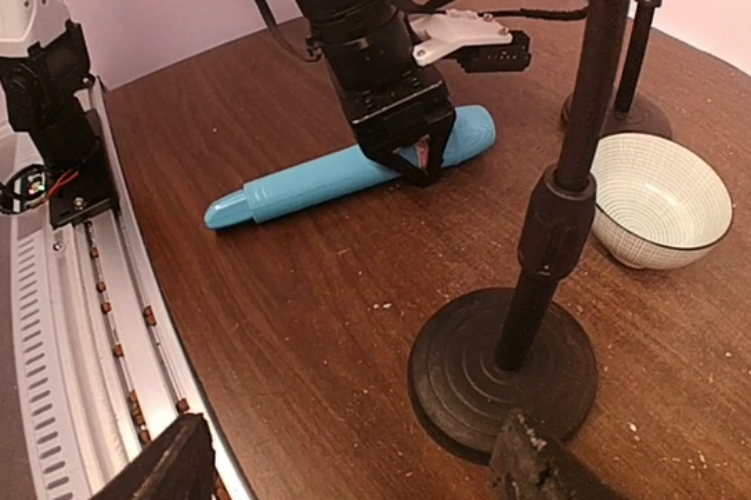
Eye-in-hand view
Operator: With 300mm more along my pointing direction, would I still be short of the patterned bowl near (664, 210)?
Robot: no
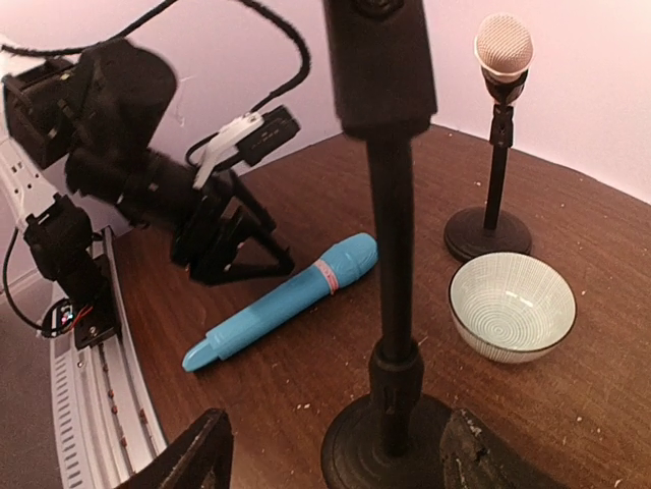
Operator: With 310mm more along my pointing direction, would I still be short of the patterned bowl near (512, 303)?
Robot: no
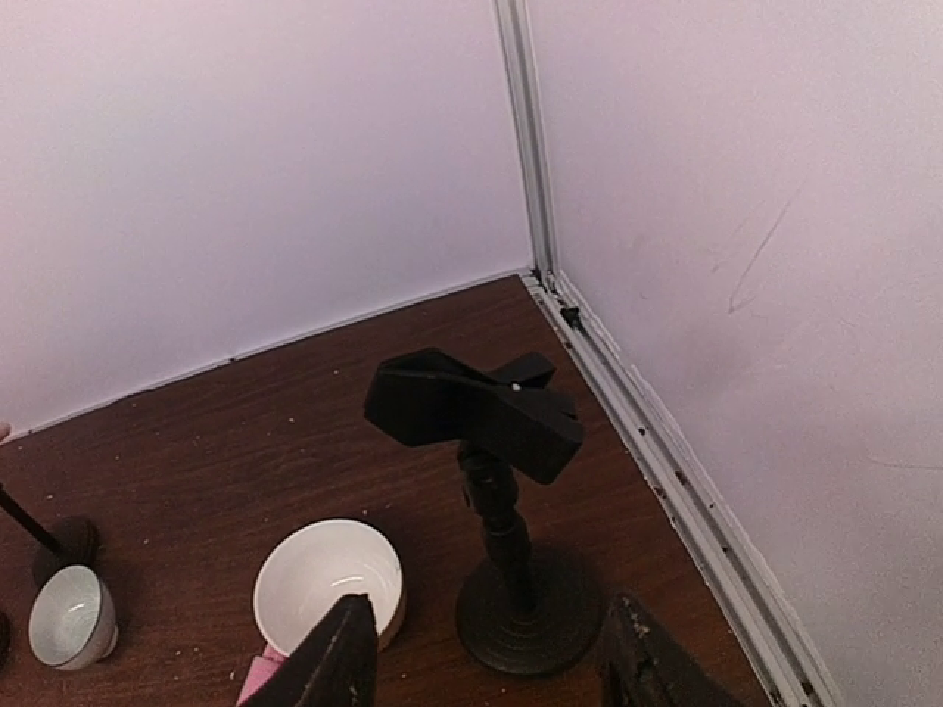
Operator: With 90mm more along my pointing direction, would I still be short of the white bowl near (329, 560)?
Robot: yes
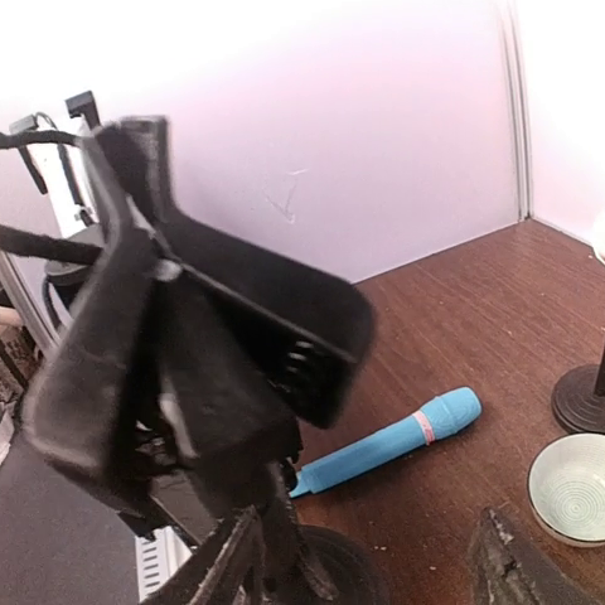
Operator: With 210mm more along my pointing direction, would I still be short of the stand near (596, 397)?
Robot: yes
